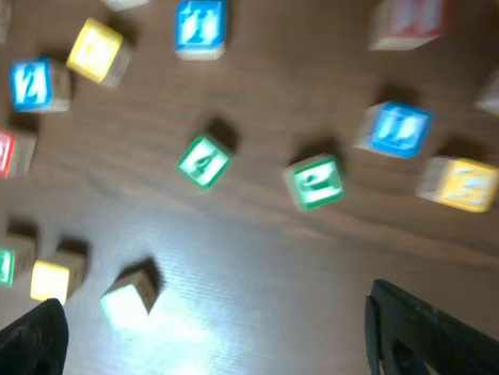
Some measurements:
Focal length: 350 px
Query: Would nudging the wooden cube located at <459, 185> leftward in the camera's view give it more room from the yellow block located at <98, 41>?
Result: No
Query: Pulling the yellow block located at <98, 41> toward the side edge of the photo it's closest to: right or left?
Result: Left
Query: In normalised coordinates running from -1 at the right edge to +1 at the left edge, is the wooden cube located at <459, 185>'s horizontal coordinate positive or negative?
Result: Negative
